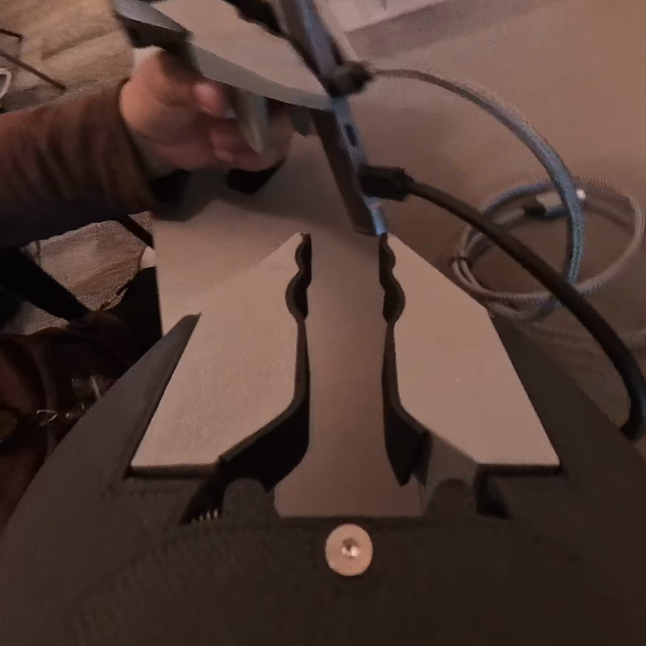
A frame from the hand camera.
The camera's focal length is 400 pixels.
Prompt: what depth is the black USB-C plug located at (382, 182) at
Roughly is fine.
Response: ~137mm

Prompt: Give me the range from the camera to the slim grey metal hub located at (344, 141). Roughly is fine.
Response: ~141mm

Prompt: From the camera's point of view, is point (475, 57) or point (536, 261) farther away?
Response: point (475, 57)

Prompt: More than 60mm between the camera and point (422, 464)? Answer yes or no.
Response: yes

Prompt: What is the true 3D distance from the slim grey metal hub located at (344, 141) to the black USB-C plug located at (382, 182)? Roughly is fine.
Response: ~22mm

Prompt: Is the distance from the camera to point (580, 332) smaller than the distance from the camera to point (426, 390)? Answer yes or no.
Response: no

Prompt: How far back from the lens is point (1, 291)? Roughly is fine.
Response: ~1280mm

Prompt: How far away does point (611, 295) sit from the point where this was shot? Roughly is fine.
Response: ~208mm

